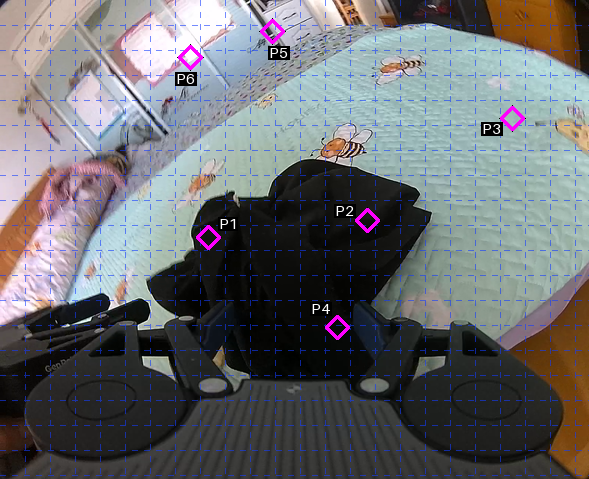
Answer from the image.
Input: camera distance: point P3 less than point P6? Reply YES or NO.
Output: YES
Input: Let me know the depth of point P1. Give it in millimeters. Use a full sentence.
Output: Point P1 lies at roughly 207 millimeters from the camera.
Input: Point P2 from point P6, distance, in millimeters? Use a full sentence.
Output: As the crow flies, point P2 to point P6 is 2492 millimeters.
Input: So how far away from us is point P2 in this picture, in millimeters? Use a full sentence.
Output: The distance from the camera to point P2 is 226 millimeters.
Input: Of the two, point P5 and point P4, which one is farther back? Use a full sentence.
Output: Comparing how far point P5 and point P4 are from the camera, the farther is point P5.
